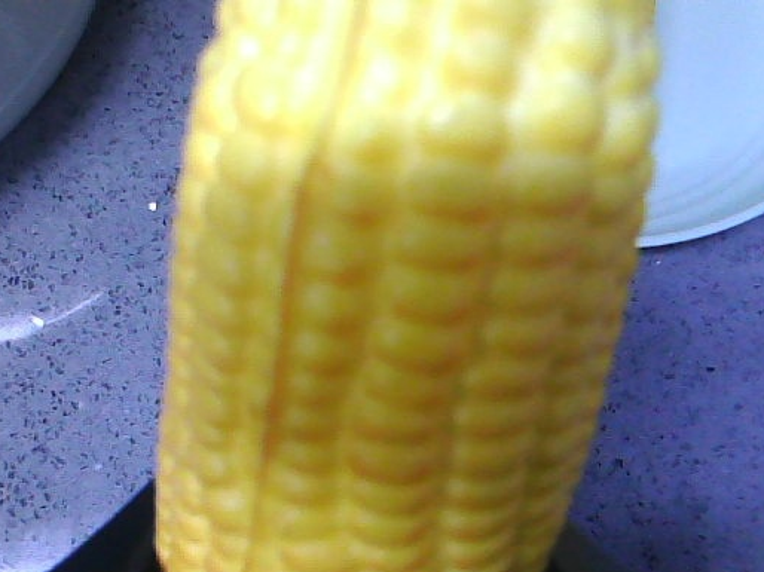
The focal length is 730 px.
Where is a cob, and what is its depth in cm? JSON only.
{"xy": [416, 177], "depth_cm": 6.1}
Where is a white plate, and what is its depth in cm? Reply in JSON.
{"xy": [736, 141], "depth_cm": 25.4}
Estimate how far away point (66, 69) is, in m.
0.269
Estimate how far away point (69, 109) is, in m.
0.265
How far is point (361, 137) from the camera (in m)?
0.060
